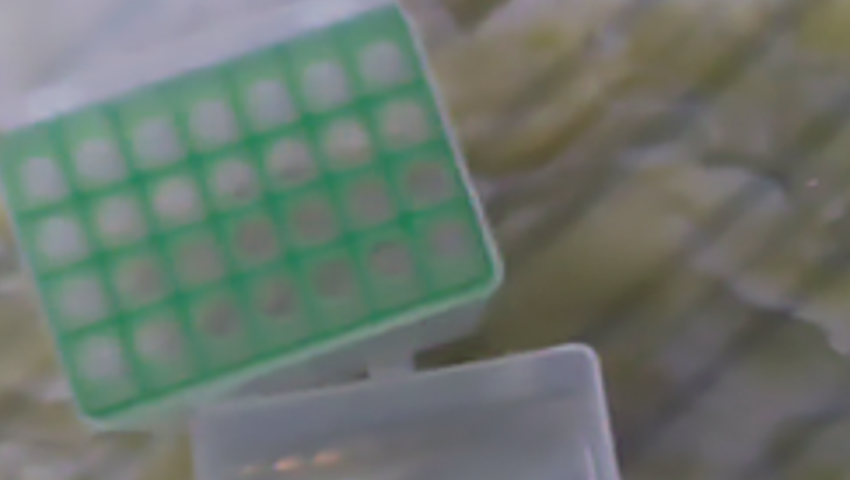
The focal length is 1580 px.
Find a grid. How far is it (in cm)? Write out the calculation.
Location: (246, 215)
Edges: (37, 286), (451, 147)
Size in the image = sqrt((451 - 37)^2 + (286 - 147)^2) = 437 px
Physical size: about 12.1 cm
Distance from the camera = focal length * physical size / size in the image = 1580 * 12.1 / 437 = 43.7 cm
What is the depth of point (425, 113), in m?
0.440
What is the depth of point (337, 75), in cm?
44.1
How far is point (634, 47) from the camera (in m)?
0.579
